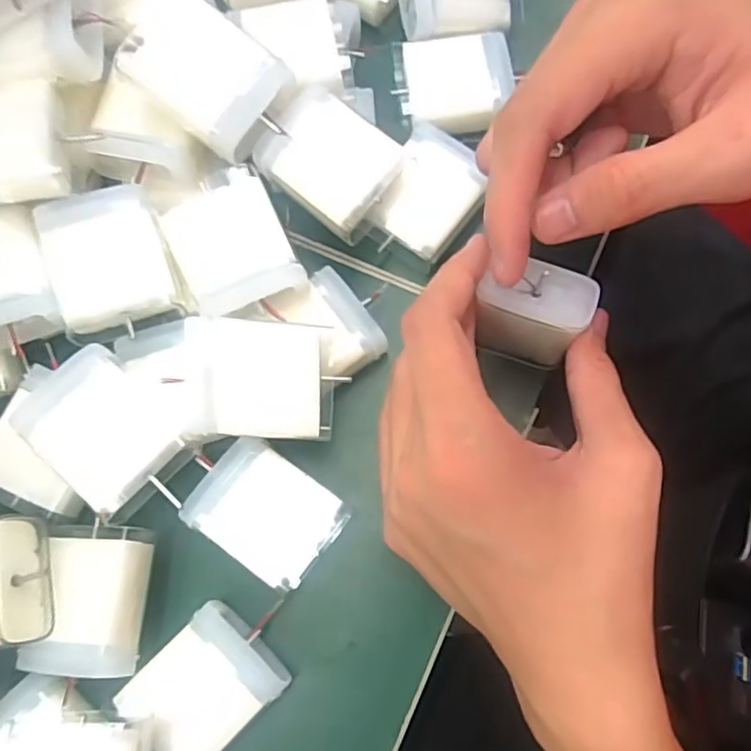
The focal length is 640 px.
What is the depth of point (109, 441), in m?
0.218
